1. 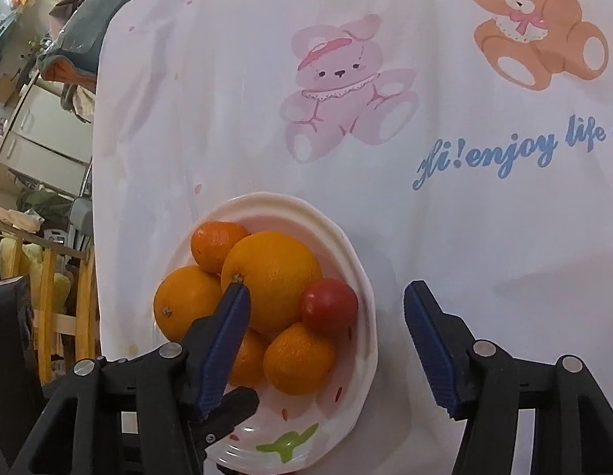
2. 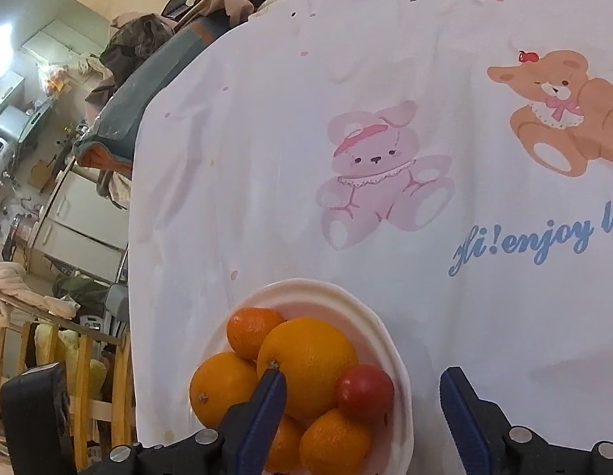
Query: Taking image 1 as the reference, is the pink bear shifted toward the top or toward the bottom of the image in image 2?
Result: toward the bottom
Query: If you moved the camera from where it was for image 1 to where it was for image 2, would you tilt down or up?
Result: up
